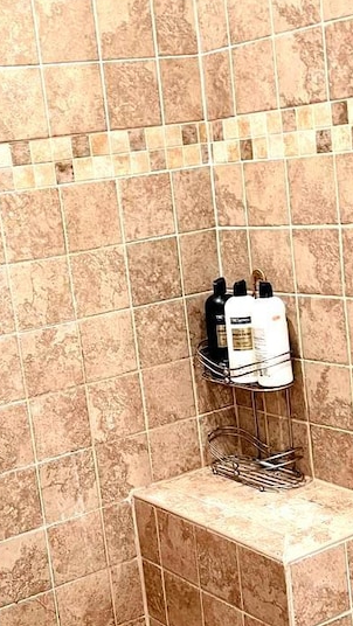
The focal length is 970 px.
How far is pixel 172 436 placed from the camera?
2.38 meters

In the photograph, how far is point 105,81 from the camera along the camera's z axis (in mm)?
2224

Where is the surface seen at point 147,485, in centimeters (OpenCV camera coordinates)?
(-7, 42, 235)

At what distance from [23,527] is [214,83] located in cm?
114

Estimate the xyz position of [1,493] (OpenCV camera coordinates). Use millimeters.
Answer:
(-389, 403, 2117)

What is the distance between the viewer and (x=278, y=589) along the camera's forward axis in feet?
6.16

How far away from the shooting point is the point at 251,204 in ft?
7.57

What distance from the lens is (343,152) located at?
2047 millimetres

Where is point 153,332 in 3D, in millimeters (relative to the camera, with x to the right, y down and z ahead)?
(-56, 47, 2330)

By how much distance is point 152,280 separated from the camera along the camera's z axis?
91.4 inches

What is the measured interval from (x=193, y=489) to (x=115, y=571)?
279mm

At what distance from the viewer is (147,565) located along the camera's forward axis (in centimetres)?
233

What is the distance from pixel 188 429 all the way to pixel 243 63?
883 millimetres

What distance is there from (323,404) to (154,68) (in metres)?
0.88

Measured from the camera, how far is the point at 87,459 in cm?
224

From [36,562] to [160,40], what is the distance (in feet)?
4.11

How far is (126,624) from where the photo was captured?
2336 mm

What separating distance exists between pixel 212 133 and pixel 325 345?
606 mm
